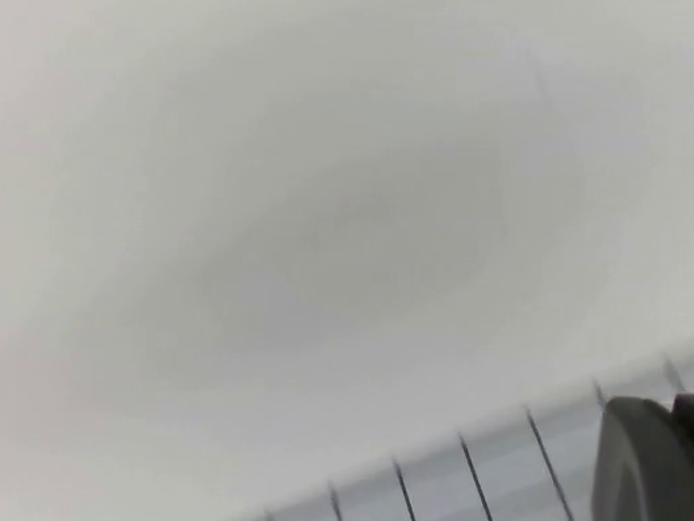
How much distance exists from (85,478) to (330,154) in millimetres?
269

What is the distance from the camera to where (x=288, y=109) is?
1.227ft

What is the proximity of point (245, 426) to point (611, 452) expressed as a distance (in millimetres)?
419

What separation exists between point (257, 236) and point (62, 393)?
150 millimetres

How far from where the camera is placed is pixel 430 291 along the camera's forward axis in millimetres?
466

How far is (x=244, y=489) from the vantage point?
1.789 feet

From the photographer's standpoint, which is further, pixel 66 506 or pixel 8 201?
pixel 66 506

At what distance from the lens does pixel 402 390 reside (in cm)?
51.5

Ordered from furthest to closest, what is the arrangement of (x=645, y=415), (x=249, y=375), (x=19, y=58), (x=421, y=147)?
(x=249, y=375), (x=421, y=147), (x=19, y=58), (x=645, y=415)

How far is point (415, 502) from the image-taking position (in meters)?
0.534

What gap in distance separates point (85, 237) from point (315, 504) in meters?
0.256

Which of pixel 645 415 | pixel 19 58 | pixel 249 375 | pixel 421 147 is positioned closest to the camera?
pixel 645 415

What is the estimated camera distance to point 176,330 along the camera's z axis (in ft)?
1.462

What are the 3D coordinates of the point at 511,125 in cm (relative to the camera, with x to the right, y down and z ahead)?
(8.2, -6.8, 40.5)

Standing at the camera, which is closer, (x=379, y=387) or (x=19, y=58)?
(x=19, y=58)

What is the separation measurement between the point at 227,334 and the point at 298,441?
10.8cm

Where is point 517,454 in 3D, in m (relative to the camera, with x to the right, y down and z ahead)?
(0.111, 0.127, 0.530)

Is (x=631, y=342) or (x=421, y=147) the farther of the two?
(x=631, y=342)

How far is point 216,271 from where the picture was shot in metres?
0.424

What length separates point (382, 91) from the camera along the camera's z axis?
0.379 m

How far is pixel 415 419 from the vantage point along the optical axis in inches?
21.14

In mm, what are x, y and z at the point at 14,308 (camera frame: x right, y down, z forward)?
(-169, 25, 414)

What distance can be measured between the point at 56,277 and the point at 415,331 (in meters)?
0.205
